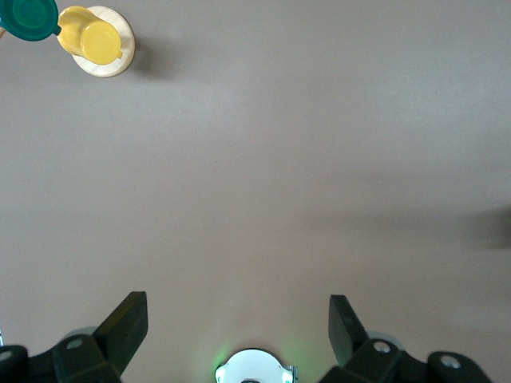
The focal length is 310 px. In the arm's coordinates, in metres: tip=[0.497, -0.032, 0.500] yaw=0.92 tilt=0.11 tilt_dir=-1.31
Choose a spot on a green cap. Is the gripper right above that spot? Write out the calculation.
Green cap: at (30, 20)
Spot straight below the gripper: (268, 183)
Offset right in the image ≈ -0.259 m
Offset up in the image ≈ 0.231 m
Image right, in the arm's axes = (cos(yaw), sin(yaw)) = (cos(0.92), sin(0.92)) = (0.606, 0.796)
Image up, in the arm's axes = (-sin(yaw), cos(yaw)) = (-0.796, 0.606)
Move = offset right × image right + offset up × image up = -0.259 × (0.606, 0.796) + 0.231 × (-0.796, 0.606) = (-0.341, -0.066) m
Target = tip + move = (0.497, -0.032) + (-0.341, -0.066) = (0.156, -0.098) m
Distance to move = √((-0.341)² + (-0.066)²) = 0.347 m
Lined up (within 0.02 m)? 0.347 ≥ 0.02, so no
